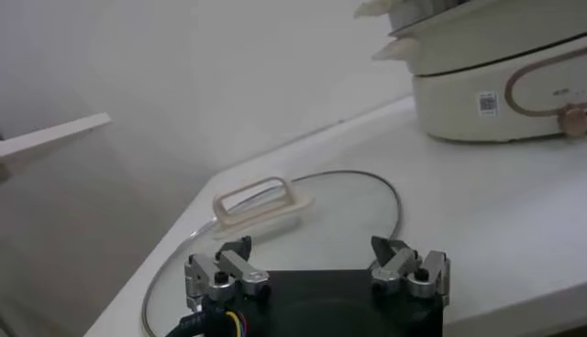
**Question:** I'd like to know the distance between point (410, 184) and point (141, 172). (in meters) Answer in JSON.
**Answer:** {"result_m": 0.698}

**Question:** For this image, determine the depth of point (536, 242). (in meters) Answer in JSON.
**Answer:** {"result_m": 0.188}

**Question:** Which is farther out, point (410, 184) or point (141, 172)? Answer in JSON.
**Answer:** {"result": "point (141, 172)"}

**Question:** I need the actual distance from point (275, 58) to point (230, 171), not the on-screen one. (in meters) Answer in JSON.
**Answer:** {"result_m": 0.280}

